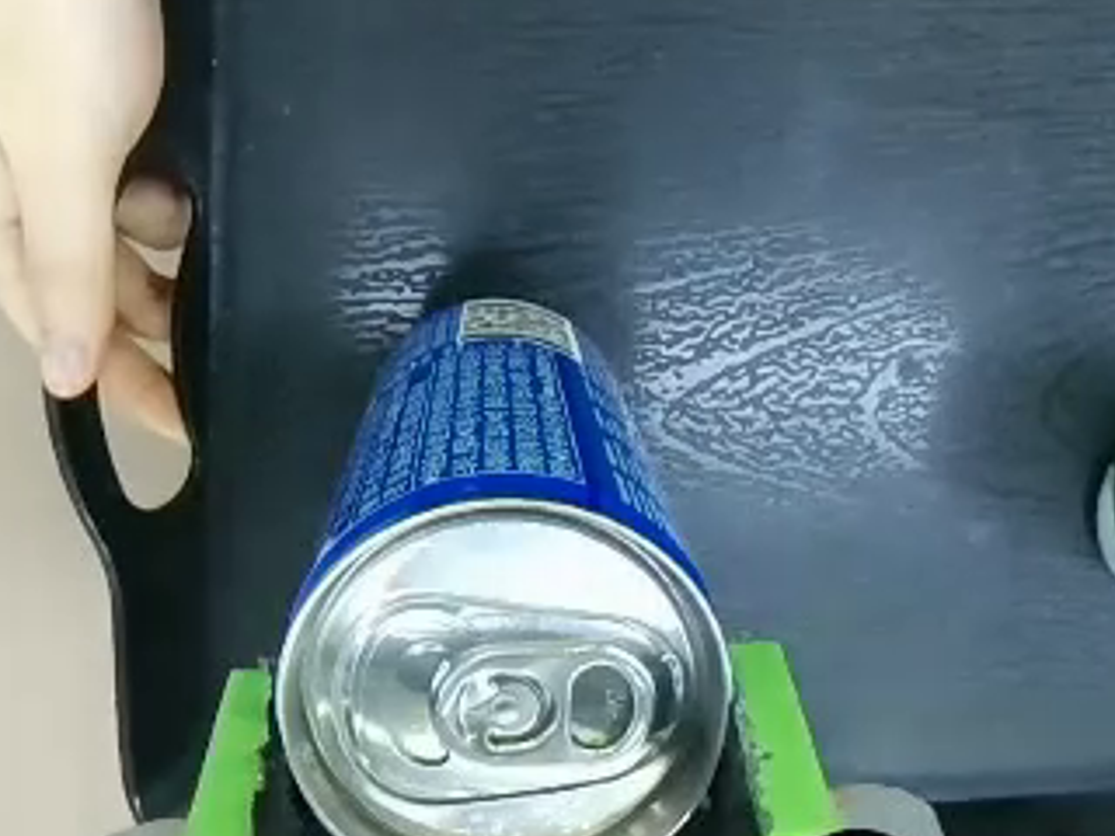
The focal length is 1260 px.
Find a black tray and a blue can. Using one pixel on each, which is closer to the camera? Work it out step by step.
Black tray: pixel (869, 15), depth ~ 28.7 cm
Blue can: pixel (500, 579), depth ~ 13.7 cm
Depths: 13.7 < 28.7
Closer to the camera: blue can
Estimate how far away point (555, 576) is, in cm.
13.6
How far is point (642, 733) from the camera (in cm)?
13.6
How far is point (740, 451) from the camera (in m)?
0.307
